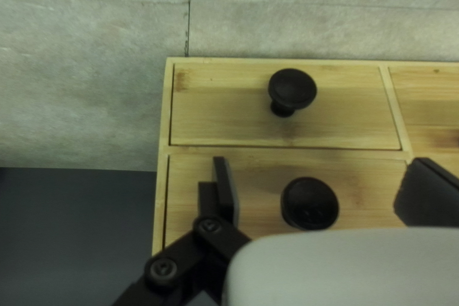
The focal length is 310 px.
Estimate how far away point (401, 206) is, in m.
0.151
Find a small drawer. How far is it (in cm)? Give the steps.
Location: (223, 116)
Endpoints: (172, 101), (389, 106)
Span in pixels = √((389 − 172)² + (106 − 101)²) = 217 px
Physical span ≈ 15.3 cm
Distance from the camera = focal length × physical span / span in pixels = 310 × 15.3 / 217 = 21.9 cm
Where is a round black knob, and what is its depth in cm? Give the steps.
Location: (293, 88)
Endpoints: (279, 70), (300, 109)
Span in pixels = √((300 − 279)² + (109 − 70)²) = 44 px
Physical span ≈ 3.0 cm
Distance from the camera = focal length × physical span / span in pixels = 310 × 3.0 / 44 = 21.1 cm
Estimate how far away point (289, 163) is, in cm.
19.6
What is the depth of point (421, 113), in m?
0.217
